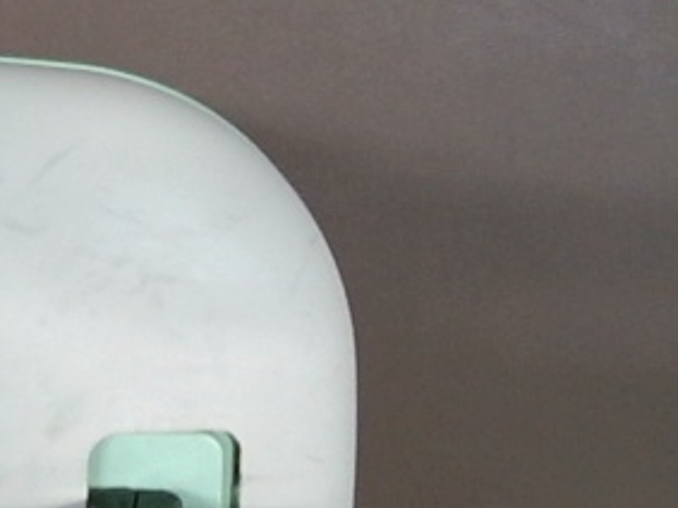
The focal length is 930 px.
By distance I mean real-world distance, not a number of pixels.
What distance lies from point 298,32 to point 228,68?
0.03 metres

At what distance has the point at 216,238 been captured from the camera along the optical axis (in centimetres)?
15.1

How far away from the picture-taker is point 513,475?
0.38 metres

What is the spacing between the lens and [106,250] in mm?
145

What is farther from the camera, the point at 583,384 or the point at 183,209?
the point at 583,384

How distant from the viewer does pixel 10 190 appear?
0.14m

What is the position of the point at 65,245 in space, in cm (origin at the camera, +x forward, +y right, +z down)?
(14.3, -4.3, -0.1)

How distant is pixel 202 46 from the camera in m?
0.31

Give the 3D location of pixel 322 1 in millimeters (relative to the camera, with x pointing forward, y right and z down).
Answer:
(321, -6, -89)

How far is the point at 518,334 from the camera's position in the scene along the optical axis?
36.9 centimetres

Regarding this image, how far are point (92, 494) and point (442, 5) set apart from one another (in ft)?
0.79

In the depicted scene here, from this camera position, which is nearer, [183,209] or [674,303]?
[183,209]

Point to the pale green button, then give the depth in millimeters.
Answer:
[164, 458], 148 millimeters

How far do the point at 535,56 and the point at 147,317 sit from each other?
0.24 m

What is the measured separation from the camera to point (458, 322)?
361mm

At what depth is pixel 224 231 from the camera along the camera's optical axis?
0.15 metres

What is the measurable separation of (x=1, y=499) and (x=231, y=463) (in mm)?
37

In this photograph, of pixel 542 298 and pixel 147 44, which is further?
pixel 542 298
